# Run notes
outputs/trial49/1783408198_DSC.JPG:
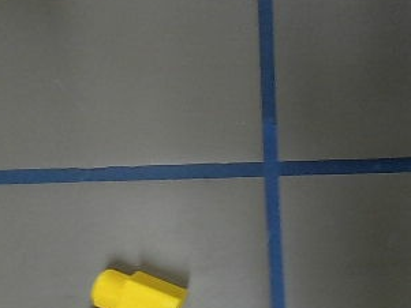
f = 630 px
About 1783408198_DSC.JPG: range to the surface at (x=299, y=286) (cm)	43.5
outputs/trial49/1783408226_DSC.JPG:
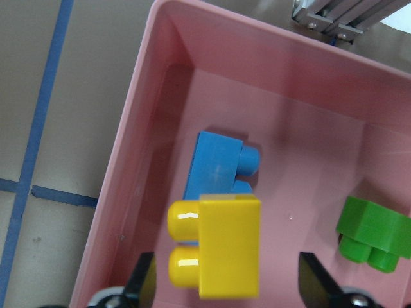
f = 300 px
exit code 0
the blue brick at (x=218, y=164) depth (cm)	25.1
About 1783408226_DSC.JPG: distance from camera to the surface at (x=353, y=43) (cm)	30.2
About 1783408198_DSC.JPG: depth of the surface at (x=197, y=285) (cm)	44.4
